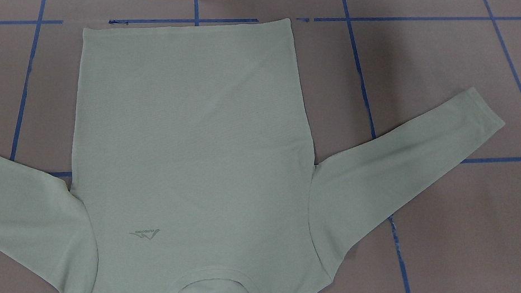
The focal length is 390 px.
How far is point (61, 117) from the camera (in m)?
0.88
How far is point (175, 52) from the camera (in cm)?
95.6
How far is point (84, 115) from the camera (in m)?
0.87
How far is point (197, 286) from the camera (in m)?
0.73
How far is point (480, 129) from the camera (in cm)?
89.3
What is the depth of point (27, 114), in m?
0.87
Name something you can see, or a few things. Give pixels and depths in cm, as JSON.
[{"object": "olive green long-sleeve shirt", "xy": [191, 187], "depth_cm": 81.0}]
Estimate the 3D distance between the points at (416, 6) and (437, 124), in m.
0.36
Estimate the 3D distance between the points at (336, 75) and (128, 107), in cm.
50.9
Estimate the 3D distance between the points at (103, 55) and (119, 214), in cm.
39.0
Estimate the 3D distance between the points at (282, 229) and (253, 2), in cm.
59.4
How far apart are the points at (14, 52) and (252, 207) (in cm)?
67.3
